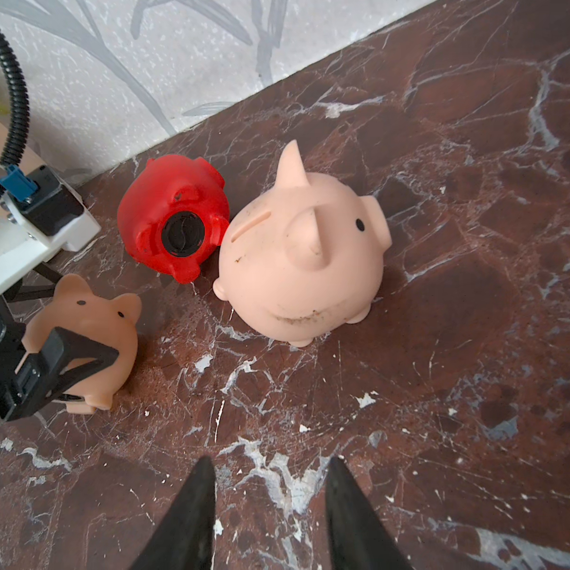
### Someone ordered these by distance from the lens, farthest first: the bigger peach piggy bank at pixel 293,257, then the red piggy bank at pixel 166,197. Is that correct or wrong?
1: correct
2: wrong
2

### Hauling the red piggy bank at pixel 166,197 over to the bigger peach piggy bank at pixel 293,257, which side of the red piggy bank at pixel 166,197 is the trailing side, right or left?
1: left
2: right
1

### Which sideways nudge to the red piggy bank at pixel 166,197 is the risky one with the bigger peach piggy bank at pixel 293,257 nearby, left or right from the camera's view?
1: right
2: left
1

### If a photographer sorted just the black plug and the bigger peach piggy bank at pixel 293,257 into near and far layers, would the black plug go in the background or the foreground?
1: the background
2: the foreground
1

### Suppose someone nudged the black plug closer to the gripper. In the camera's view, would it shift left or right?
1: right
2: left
1

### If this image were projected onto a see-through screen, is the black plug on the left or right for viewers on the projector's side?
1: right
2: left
2

